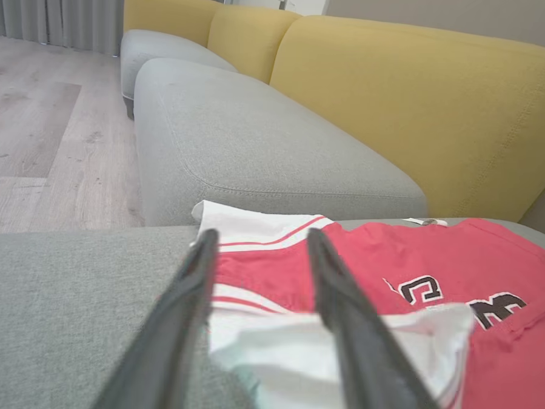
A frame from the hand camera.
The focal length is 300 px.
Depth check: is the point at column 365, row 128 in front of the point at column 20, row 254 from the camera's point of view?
nope
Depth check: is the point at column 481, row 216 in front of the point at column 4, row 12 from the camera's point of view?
yep
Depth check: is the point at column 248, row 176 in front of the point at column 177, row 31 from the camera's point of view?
yep
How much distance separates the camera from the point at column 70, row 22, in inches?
99.2
